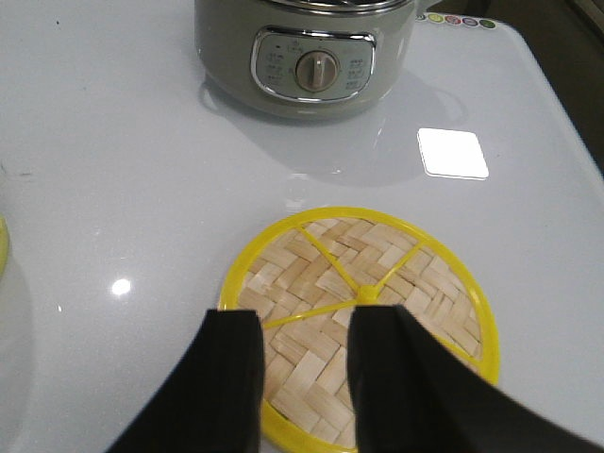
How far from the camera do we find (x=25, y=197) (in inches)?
16.32

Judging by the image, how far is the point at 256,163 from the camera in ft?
1.57

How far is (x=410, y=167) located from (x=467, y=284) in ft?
0.52

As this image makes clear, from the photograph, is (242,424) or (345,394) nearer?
(242,424)

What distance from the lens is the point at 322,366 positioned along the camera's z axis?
321 millimetres

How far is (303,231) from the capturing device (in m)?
0.40

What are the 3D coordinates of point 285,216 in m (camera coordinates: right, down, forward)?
(-0.013, 0.001, 0.440)

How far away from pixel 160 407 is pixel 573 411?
15.03 inches

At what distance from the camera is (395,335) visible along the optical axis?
0.10 metres

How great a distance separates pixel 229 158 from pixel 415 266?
0.712 feet

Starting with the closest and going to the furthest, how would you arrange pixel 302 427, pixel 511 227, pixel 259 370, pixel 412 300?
pixel 259 370 → pixel 302 427 → pixel 412 300 → pixel 511 227

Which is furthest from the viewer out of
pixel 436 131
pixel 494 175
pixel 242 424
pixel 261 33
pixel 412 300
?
pixel 436 131

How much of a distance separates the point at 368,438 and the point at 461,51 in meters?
0.69

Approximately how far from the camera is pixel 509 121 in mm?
578

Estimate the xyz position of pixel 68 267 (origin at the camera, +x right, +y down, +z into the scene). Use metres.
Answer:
(-0.186, 0.042, 0.377)

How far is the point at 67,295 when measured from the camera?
1.187ft

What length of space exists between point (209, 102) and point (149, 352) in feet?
0.97

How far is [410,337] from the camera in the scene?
0.298 ft

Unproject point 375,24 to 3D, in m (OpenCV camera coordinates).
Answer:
(0.071, -0.179, 0.436)

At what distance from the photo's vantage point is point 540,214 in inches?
19.00

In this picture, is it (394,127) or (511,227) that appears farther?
(394,127)

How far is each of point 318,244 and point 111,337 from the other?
0.17 metres
